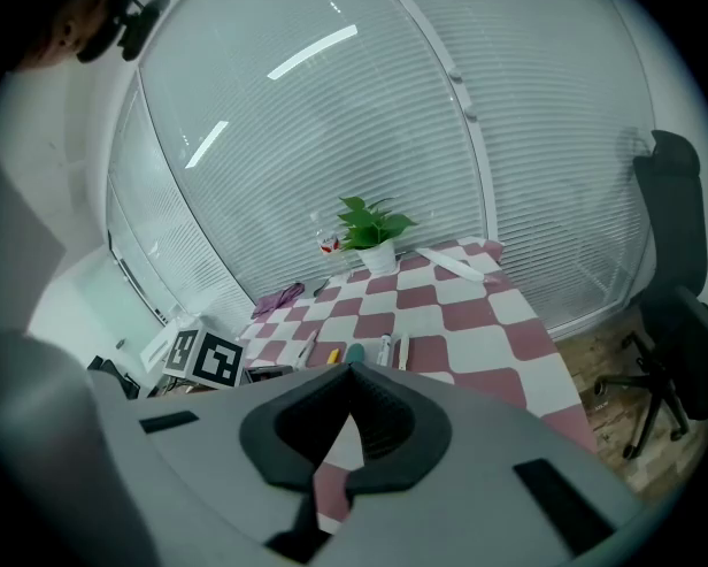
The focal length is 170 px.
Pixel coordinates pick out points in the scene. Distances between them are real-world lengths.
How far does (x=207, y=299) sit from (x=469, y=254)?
148.4 cm

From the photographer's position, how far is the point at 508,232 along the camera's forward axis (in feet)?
1.421

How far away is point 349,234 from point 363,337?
258 millimetres

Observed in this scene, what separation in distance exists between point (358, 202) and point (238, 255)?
2.084 feet

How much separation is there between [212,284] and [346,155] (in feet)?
3.423

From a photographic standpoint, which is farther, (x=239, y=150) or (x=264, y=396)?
(x=239, y=150)

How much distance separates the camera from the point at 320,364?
0.317 meters

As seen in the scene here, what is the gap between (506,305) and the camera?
23.7 cm

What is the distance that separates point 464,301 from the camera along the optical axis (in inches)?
11.35

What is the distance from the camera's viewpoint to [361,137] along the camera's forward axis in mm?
390

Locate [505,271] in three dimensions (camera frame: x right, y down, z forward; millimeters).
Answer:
(537, -36, 503)

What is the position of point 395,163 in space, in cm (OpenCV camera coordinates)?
(11.8, -33.3, 41.7)

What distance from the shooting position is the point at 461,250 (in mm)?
419

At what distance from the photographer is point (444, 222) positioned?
48.2 cm

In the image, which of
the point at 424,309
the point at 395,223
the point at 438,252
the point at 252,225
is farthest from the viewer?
the point at 252,225

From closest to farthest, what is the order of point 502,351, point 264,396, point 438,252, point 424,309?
point 264,396
point 502,351
point 424,309
point 438,252

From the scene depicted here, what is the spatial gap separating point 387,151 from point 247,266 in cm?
76.1

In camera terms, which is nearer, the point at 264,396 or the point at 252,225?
the point at 264,396

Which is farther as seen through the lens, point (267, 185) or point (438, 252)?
point (267, 185)

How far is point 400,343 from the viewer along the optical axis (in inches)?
11.16

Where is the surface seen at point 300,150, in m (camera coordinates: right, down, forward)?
(-0.164, -0.407, 0.436)

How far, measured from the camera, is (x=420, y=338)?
0.274m

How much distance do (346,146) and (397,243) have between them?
335mm
